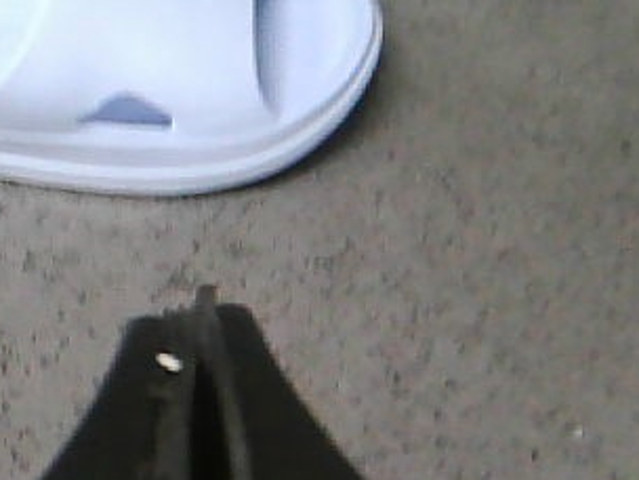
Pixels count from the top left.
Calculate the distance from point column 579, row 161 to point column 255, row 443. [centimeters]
31.3 cm
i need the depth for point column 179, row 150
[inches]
13.4 in
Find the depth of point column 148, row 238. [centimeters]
34.0 cm
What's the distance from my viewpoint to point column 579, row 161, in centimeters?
38.1 cm
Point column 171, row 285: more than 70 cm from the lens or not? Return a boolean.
False
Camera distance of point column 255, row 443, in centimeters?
8.7 cm
